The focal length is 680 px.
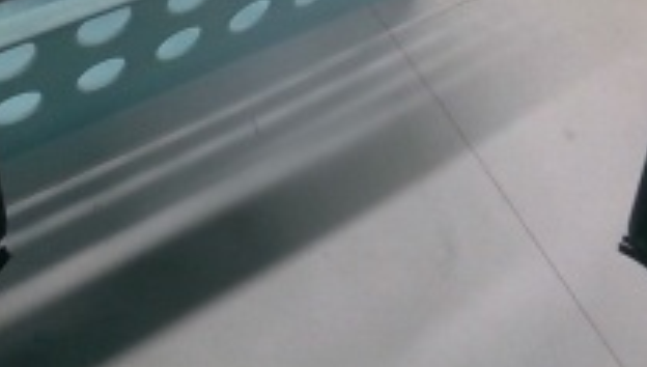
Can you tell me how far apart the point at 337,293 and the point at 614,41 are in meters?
0.104

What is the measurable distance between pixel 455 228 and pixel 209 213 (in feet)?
0.170

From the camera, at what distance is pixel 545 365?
13.9 cm

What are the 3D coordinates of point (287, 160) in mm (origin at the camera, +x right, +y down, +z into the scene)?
(-8, -5, 140)

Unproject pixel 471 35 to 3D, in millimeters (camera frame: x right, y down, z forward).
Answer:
(35, -36, 167)

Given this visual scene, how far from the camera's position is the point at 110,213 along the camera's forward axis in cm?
12.5

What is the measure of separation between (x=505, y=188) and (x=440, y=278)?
1.09 inches

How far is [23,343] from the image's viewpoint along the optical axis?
0.113 meters

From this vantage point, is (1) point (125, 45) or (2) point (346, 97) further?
(2) point (346, 97)

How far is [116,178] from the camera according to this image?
0.128 m

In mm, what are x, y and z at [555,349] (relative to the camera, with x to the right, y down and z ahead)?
(47, 34, 141)

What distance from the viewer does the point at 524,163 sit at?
0.157 meters

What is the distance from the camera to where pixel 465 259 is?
0.469ft

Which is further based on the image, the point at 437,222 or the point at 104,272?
the point at 437,222

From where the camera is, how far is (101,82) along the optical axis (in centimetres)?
11.4

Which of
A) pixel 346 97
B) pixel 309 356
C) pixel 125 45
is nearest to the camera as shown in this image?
pixel 125 45

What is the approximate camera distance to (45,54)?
3.66 inches

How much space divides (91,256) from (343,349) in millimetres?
50

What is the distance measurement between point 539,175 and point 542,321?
1.31 inches

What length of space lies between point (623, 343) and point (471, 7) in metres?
0.085

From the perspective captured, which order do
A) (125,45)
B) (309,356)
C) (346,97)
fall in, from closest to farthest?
(125,45) < (309,356) < (346,97)

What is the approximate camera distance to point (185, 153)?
0.134 m
